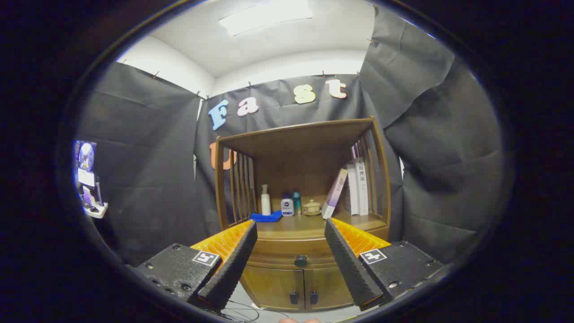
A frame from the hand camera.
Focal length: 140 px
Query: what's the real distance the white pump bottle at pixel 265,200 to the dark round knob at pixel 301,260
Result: Approximately 41.5 cm.
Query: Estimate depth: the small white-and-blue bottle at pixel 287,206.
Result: Its depth is about 68.7 cm.
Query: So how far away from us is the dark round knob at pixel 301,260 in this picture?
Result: That's 33.5 cm.
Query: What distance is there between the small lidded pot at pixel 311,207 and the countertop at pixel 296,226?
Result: Best guess: 16.4 cm.
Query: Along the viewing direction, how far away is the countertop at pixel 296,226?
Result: The depth is 49.2 cm.
